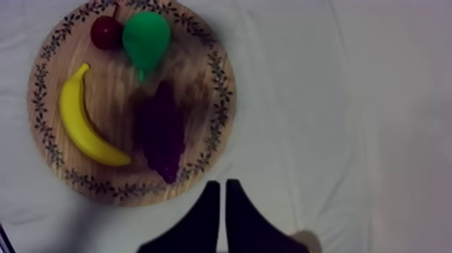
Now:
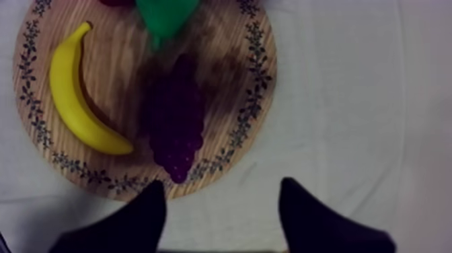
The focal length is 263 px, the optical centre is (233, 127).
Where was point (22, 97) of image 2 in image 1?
[36, 126]
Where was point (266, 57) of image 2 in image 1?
[225, 77]
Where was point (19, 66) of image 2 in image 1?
[33, 101]
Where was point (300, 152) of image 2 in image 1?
[266, 150]
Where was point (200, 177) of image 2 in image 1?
[187, 178]
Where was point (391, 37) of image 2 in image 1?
[331, 45]
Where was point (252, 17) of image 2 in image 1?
[211, 48]
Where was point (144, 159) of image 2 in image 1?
[140, 168]
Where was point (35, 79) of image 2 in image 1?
[47, 111]
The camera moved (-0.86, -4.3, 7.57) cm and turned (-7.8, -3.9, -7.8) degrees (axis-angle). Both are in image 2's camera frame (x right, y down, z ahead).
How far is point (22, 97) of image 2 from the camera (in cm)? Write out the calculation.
In image 1: (36, 126)
Lens distortion: too large to triangulate
Depth by eye ≈ 22.2 cm
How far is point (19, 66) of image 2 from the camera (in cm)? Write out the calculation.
In image 1: (33, 101)
Lens distortion: too large to triangulate
Depth by eye ≈ 21.4 cm
